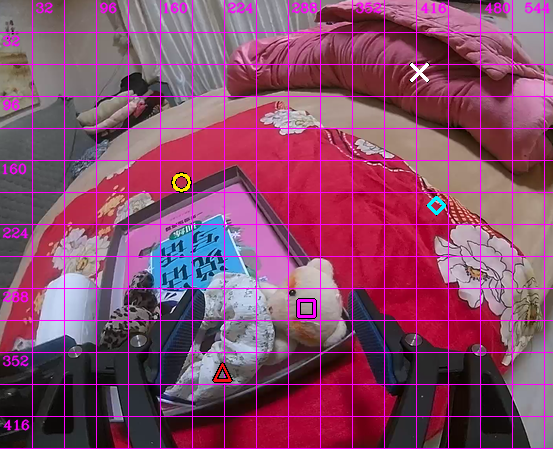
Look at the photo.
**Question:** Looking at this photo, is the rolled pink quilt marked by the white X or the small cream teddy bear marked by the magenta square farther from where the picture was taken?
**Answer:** the rolled pink quilt

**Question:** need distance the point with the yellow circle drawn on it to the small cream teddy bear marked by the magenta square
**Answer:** approx. 400 mm

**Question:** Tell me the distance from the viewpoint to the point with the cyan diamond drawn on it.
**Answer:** approx. 234 mm

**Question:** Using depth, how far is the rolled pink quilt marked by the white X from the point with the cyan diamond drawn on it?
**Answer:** approx. 323 mm

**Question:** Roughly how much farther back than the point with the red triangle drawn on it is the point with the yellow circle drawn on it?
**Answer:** approx. 321 mm

